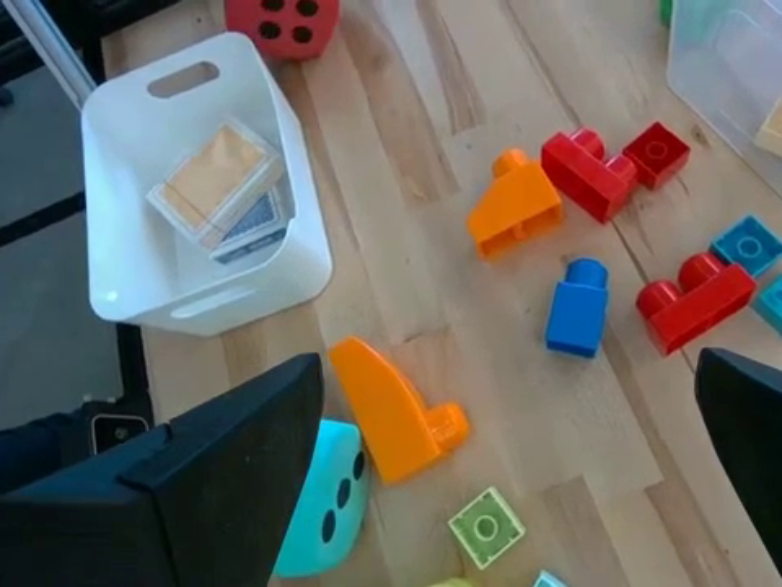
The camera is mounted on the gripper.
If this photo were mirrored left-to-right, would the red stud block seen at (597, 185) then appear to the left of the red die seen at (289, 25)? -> Yes
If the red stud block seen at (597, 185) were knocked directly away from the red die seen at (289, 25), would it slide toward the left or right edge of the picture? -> Right
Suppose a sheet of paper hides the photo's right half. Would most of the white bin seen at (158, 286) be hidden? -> No
